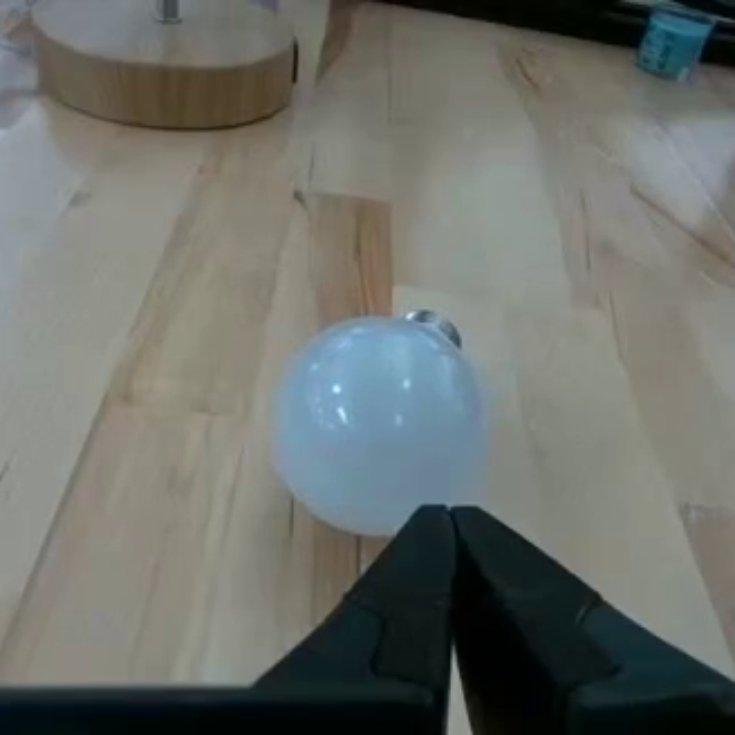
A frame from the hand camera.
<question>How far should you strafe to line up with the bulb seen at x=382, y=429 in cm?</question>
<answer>1.1 centimetres to the left</answer>
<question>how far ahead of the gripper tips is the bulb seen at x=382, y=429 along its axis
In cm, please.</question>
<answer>About 5.5 centimetres</answer>
